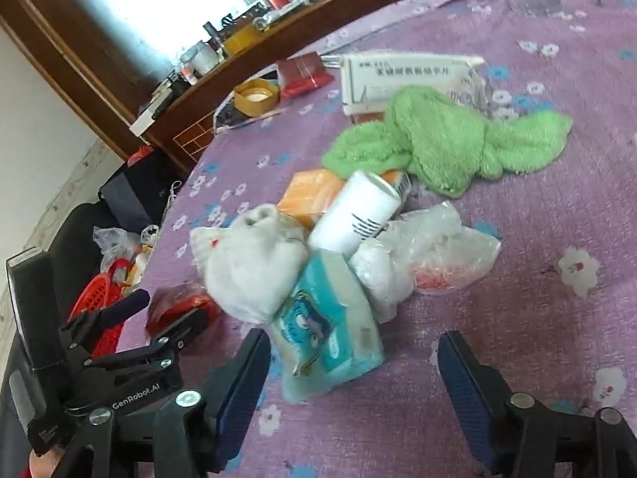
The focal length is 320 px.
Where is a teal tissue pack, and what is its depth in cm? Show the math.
Pixel: (325, 336)
Opposite edges: (302, 272), (337, 385)
Size in pixels = sqrt((337 - 302)^2 + (385 - 272)^2) = 118 px
True size ≈ 5.4 cm
Distance from the camera = focal length * true size / size in pixels = 320 * 5.4 / 118 = 14.6 cm
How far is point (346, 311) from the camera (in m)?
0.132
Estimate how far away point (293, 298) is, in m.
0.152
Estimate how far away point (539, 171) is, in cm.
17.7
